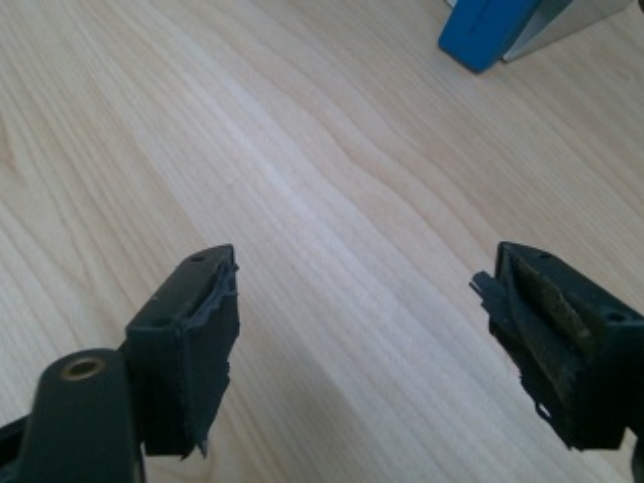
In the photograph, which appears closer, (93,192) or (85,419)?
(85,419)

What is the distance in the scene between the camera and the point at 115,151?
6.18 inches

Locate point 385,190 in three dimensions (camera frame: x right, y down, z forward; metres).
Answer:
(0.026, -0.021, 0.178)

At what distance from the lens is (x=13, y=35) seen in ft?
0.549

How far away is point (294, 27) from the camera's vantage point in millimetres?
206

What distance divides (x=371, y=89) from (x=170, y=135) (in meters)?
0.092

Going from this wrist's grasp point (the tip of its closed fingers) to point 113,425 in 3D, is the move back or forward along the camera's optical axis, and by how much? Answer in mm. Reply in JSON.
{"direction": "back", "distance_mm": 59}

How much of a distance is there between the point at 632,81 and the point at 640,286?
139 millimetres

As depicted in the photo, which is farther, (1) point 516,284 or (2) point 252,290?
(2) point 252,290

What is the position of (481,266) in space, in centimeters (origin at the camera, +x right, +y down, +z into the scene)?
(6.4, 1.0, 17.3)

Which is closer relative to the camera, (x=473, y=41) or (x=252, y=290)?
(x=252, y=290)

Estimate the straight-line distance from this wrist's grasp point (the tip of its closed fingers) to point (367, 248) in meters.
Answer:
0.053

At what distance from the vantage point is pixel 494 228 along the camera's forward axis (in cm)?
18.3

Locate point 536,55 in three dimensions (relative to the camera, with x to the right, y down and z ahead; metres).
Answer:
(0.121, -0.105, 0.242)

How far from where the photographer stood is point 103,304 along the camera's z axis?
0.441ft

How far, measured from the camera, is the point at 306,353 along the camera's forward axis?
14.3cm

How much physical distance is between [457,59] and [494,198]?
80 mm

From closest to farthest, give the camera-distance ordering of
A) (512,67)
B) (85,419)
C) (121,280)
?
(85,419) < (121,280) < (512,67)

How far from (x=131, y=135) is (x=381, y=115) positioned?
104 millimetres

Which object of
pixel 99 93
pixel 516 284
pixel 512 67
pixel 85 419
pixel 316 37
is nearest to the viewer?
pixel 85 419

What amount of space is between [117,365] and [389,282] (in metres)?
0.112

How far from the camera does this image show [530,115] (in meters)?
0.219

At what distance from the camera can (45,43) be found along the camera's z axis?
0.556ft

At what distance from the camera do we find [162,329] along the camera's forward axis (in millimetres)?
64

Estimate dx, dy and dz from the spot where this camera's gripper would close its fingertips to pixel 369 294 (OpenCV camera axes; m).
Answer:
(0.006, 0.013, 0.045)

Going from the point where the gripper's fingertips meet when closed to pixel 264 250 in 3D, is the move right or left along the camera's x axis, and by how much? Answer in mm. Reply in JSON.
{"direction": "left", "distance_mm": 31}

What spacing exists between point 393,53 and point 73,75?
0.463 feet
